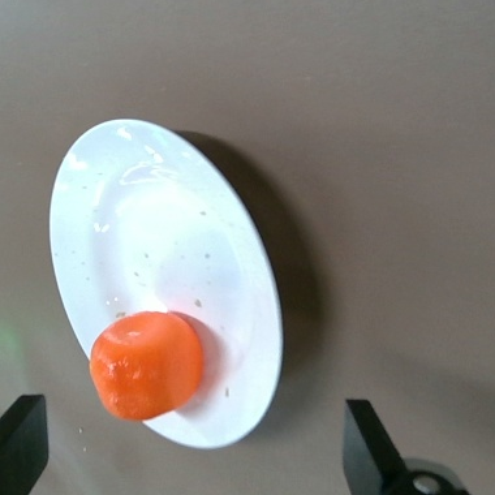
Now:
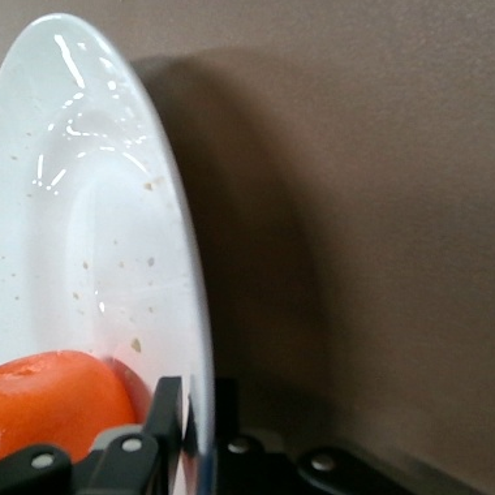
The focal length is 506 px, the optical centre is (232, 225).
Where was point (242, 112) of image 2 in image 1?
[260, 179]
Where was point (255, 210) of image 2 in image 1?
[271, 231]
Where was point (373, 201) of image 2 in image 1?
[335, 233]
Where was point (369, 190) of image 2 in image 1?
[333, 228]
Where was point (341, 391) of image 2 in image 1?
[322, 319]
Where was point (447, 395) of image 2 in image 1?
[371, 317]
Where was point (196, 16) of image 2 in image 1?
[225, 118]
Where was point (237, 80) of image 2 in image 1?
[256, 161]
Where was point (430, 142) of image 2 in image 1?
[360, 211]
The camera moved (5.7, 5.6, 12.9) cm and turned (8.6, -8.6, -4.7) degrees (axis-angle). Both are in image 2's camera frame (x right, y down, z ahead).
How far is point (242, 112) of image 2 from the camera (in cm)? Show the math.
Same point in image 1: (260, 179)
Lens distortion: small
With the camera's turn undone = (260, 179) rotated by (-8.6, 8.6, 4.7) degrees = (338, 261)
Parallax in y = 261 - 112 = 149 px
Pixels from centre = 261 - 225 = 36 px
Depth = (focal length × move down - pixels from centre × move ahead) / parallax = (506 × 5.6 - 36 × 12.9) / 149 = (2833.6 - 464.4) / 149 = 2369.2 / 149 = 15.9 cm
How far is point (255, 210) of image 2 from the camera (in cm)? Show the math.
Same point in image 1: (271, 231)
Lens distortion: small
With the camera's turn undone = (271, 231) rotated by (-8.6, 8.6, 4.7) degrees = (346, 315)
Parallax in y = 315 - 210 = 105 px
Pixels from centre = 315 - 225 = 90 px
Depth = (focal length × move down - pixels from centre × move ahead) / parallax = (506 × 5.6 - 90 × 12.9) / 105 = (2833.6 - 1161) / 105 = 1672.6 / 105 = 15.9 cm
